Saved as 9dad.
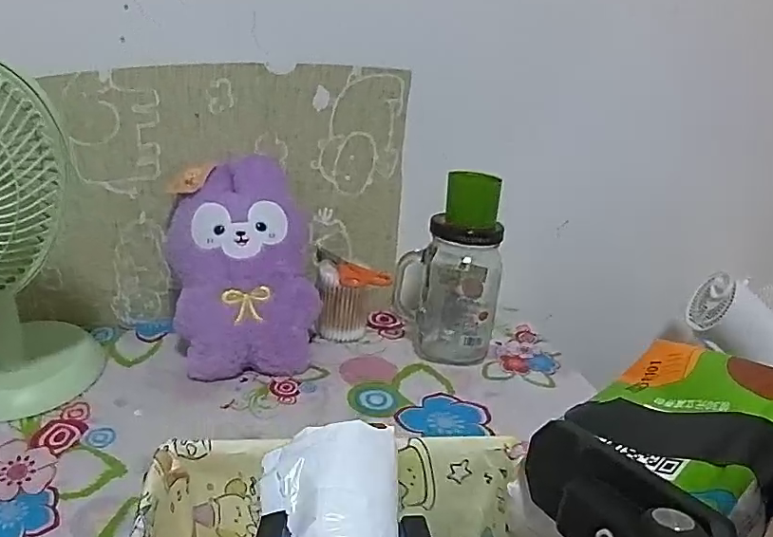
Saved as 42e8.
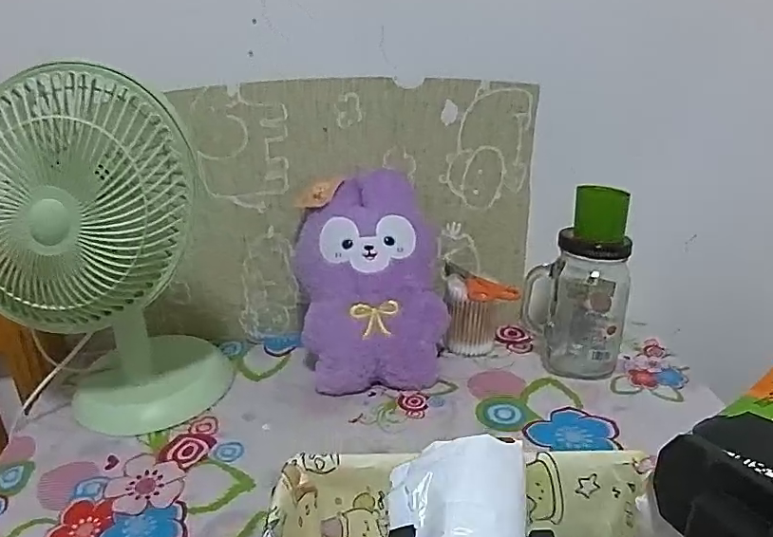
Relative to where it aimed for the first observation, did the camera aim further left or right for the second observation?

Left.

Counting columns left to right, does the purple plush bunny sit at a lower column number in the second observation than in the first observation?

No.

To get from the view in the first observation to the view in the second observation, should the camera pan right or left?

Left.

